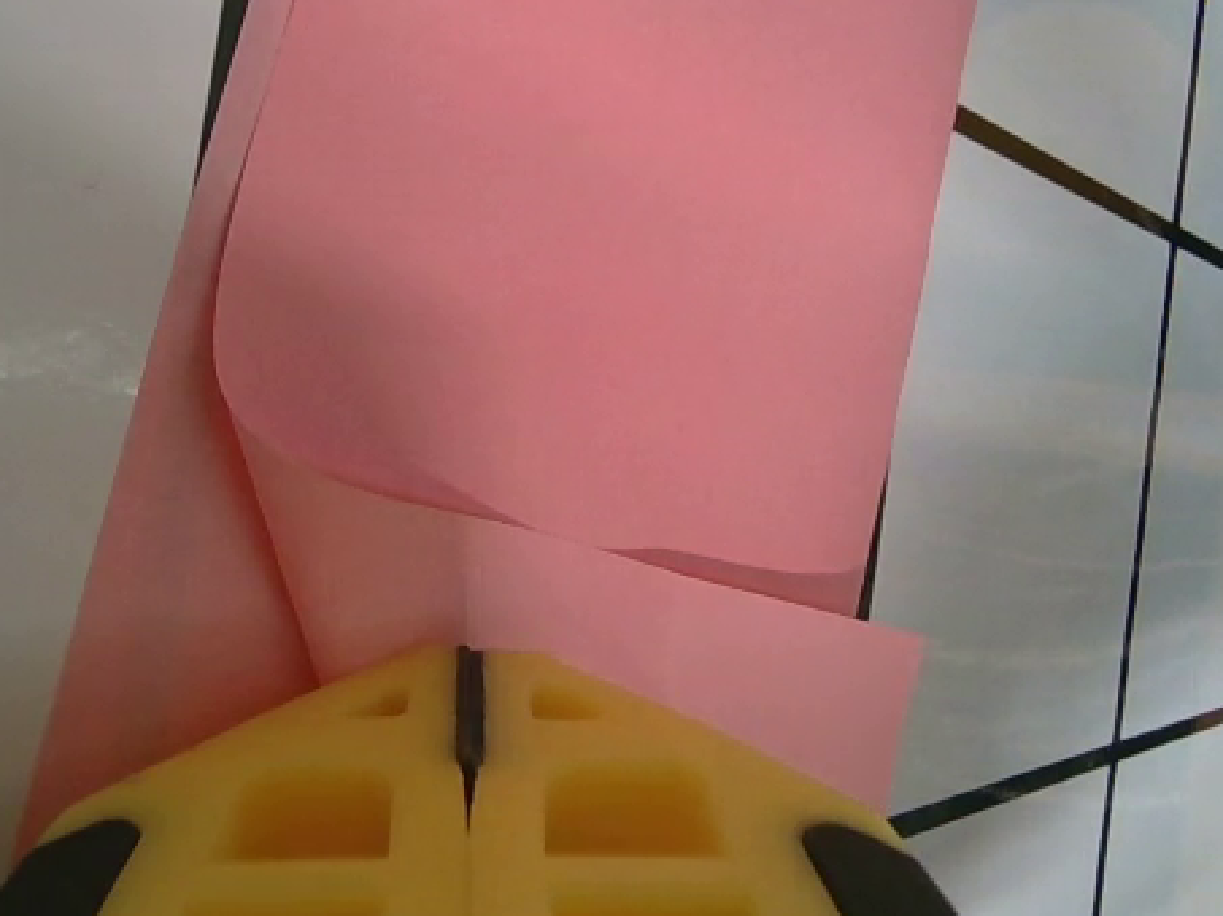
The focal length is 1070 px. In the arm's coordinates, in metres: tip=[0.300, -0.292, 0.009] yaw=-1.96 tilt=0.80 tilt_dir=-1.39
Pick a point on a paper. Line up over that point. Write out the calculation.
Paper: pixel (595, 147)
Spot straight below the gripper: (446, 692)
Offset right in the image ≈ 0.019 m
Offset up in the image ≈ 0.050 m
Image right, in the arm's axes = (cos(yaw), sin(yaw)) = (cos(-1.96), sin(-1.96)) = (-0.379, -0.925)
Image up, in the arm's axes = (-sin(yaw), cos(yaw)) = (0.925, -0.379)
Move = offset right · image right + offset up · image up = 0.019 · (-0.379, -0.925) + 0.050 · (0.925, -0.379) = (0.039, -0.037) m
New position = tip + move = (0.300, -0.292) + (0.039, -0.037) = (0.339, -0.329) m
Distance to move = √(0.039² + (-0.037)²) = 0.054 m
Lined up already (within 0.02 m)? 0.054 ≥ 0.02, so no
